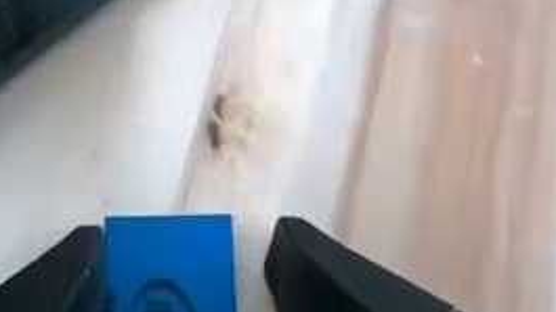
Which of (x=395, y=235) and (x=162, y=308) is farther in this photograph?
(x=395, y=235)

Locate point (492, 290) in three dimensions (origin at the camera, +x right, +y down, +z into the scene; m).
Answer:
(0.035, 0.023, 0.124)

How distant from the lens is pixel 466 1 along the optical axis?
0.14m

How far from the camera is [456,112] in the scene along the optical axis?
0.439ft

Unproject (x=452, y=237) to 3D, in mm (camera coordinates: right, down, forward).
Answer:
(29, 14, 126)

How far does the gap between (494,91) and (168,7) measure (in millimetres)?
63

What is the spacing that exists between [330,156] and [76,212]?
1.82 inches

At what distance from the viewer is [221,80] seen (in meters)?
0.13

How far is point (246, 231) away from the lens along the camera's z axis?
11.8cm

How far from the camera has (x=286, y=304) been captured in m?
0.10

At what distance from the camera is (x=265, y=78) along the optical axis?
12.8cm

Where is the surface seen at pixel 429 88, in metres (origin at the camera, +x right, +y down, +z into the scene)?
(0.027, -0.013, 0.134)

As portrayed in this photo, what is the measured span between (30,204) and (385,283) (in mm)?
61

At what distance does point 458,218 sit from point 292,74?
3.9cm

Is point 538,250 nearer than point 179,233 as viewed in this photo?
No

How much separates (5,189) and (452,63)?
0.09 meters

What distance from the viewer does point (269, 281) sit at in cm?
11.5

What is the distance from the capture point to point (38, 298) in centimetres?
7.4

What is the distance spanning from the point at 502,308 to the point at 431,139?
3.1 cm

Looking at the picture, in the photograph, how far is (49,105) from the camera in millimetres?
118
